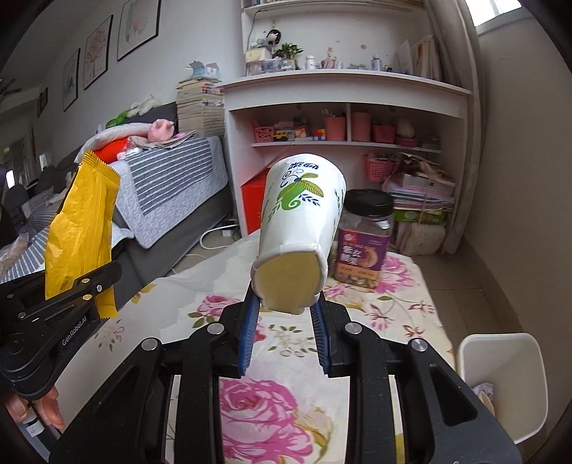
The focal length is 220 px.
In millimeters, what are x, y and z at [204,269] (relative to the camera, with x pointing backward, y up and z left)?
(-509, -89, 202)

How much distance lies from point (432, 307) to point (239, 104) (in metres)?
0.900

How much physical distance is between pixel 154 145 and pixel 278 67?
69.5 centimetres

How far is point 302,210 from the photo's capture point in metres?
0.083

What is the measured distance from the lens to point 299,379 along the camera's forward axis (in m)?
0.249

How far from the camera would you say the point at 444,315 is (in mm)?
571

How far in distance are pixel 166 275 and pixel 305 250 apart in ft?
3.065

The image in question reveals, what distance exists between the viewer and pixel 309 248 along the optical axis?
73 millimetres

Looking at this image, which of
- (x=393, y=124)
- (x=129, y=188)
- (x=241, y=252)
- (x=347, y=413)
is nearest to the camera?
(x=347, y=413)

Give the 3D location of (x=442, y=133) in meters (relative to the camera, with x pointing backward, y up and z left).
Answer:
(-0.790, 0.482, -0.755)

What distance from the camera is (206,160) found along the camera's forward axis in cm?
99.8

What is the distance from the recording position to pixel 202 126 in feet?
3.120

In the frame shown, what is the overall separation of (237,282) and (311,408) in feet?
0.970

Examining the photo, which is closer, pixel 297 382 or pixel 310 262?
pixel 310 262

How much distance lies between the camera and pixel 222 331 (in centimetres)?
7.2

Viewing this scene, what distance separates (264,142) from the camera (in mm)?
1050

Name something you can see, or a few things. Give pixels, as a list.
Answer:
- white trash bin [501,378]

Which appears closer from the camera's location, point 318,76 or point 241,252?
point 241,252
